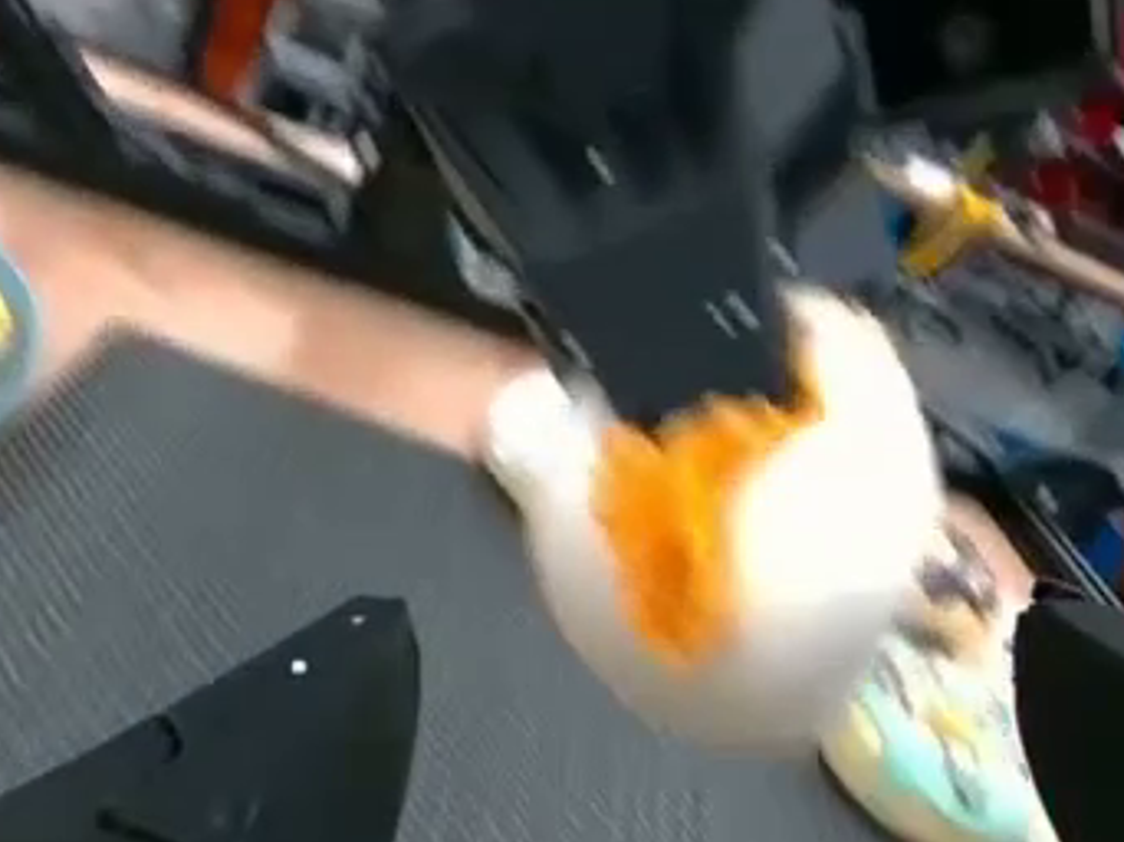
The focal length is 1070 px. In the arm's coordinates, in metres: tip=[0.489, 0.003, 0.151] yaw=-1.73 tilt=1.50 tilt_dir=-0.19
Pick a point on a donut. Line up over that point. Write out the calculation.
Donut: at (727, 554)
Going straight down, the gripper lands at: (716, 622)
Offset right in the picture: about -0.003 m
Offset up in the picture: about -0.001 m
Picture right, in the arm's axes = (cos(yaw), sin(yaw)) = (cos(-1.73), sin(-1.73)) = (-0.159, -0.987)
Picture up, in the arm's axes = (-sin(yaw), cos(yaw)) = (0.987, -0.159)
Move = offset right * picture right + offset up * picture up = -0.003 * (-0.159, -0.987) + (-0.001) * (0.987, -0.159) = (-0.001, 0.003) m
Target = tip + move = (0.489, 0.003) + (-0.001, 0.003) = (0.488, 0.006) m
Distance to move = sqrt((-0.001)^2 + 0.003^2) = 0.003 m
Lined up before moving (within 0.02 m)? 0.003 < 0.02, so yes
